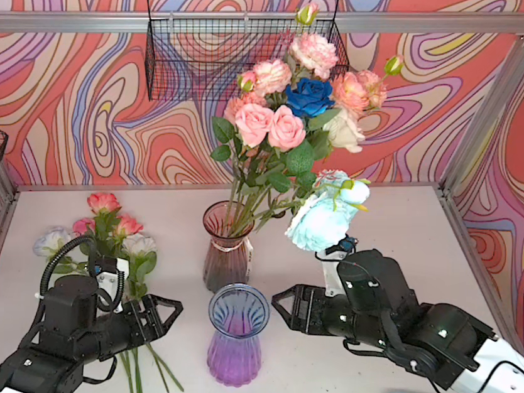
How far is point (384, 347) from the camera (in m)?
0.56
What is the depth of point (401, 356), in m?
0.52
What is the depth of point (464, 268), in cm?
108.6
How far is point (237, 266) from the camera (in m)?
0.95
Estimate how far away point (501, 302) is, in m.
1.08
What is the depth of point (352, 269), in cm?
54.9
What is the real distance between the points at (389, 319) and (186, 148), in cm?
78.6
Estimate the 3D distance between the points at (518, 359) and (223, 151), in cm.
51.2
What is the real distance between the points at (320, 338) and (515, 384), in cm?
23.5
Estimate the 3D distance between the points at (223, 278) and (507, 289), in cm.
65.1
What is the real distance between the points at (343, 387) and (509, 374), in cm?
45.0
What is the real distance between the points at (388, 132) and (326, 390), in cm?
66.9
